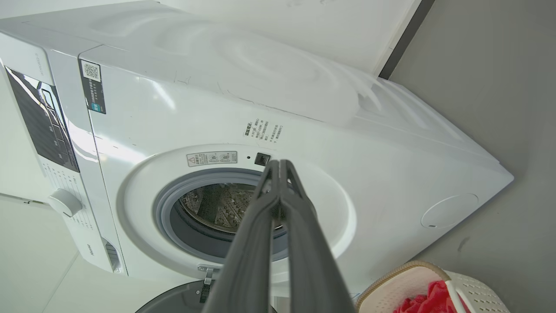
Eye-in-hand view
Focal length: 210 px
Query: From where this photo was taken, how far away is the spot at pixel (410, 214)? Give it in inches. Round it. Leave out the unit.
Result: 17
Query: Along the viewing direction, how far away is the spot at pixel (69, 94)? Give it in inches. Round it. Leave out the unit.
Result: 10
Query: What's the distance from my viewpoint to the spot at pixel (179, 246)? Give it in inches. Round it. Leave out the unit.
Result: 20
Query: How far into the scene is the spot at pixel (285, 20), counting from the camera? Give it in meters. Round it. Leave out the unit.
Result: 0.74
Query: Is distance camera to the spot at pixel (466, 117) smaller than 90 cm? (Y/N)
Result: Y.
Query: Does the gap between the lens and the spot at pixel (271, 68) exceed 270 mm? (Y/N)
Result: Y.
